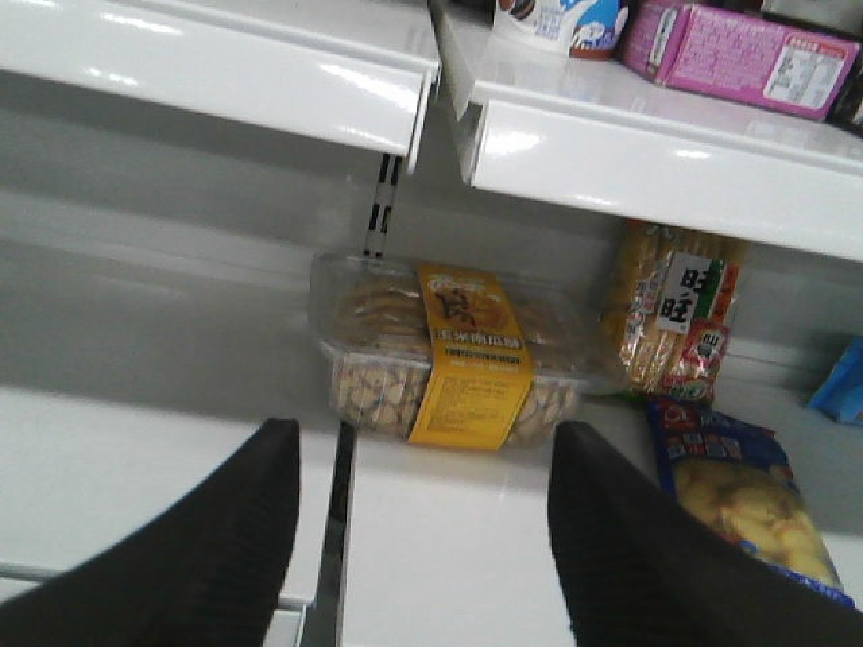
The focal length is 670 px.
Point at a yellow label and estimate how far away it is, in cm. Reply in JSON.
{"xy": [480, 378], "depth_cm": 46.2}
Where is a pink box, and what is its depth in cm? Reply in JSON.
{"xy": [696, 47], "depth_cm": 30.3}
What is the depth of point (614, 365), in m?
0.509
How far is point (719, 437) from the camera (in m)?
0.549
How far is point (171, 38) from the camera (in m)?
0.228
